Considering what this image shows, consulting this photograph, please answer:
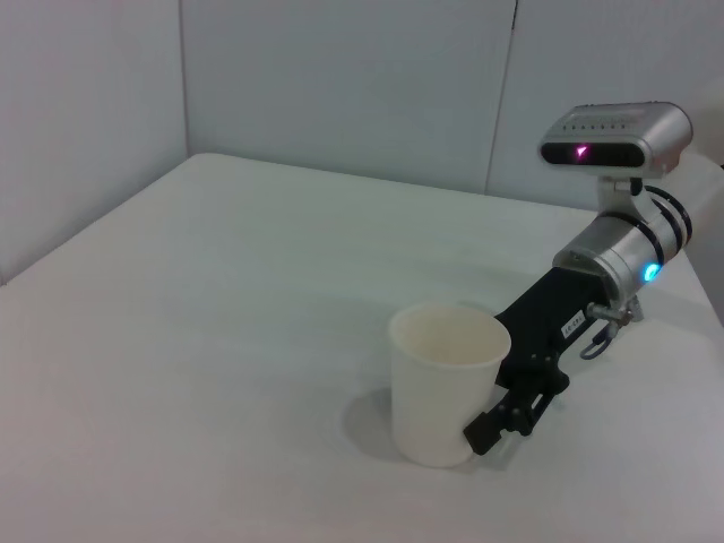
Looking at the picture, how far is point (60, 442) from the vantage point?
411 millimetres

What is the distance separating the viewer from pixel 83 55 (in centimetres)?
65.1

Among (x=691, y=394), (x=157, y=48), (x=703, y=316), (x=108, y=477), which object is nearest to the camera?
(x=108, y=477)

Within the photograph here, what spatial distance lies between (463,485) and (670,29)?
0.559 m

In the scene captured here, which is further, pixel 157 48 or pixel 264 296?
pixel 157 48

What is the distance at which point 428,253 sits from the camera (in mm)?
691

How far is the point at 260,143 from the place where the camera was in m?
0.880

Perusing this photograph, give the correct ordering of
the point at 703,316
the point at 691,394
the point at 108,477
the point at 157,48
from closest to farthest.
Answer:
the point at 108,477
the point at 691,394
the point at 703,316
the point at 157,48

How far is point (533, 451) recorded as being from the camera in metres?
0.443

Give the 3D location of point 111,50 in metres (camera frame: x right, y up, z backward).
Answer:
(-0.243, 0.225, -0.696)

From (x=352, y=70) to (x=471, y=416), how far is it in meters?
0.520

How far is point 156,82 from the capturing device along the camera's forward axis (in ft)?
2.606

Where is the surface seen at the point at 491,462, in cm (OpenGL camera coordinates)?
(8.5, -11.7, -43.0)

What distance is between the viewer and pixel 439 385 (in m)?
0.393

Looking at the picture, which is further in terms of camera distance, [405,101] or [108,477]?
[405,101]

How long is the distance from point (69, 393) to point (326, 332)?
19.0cm

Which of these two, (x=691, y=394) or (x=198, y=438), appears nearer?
(x=198, y=438)

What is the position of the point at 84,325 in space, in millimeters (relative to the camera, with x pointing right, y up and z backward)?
(-204, -38, -524)

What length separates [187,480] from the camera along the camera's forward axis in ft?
1.291

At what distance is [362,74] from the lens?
0.810 meters

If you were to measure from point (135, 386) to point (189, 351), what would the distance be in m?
0.053

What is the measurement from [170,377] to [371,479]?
16.1cm

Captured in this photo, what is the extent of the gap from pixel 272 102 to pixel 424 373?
21.66 inches
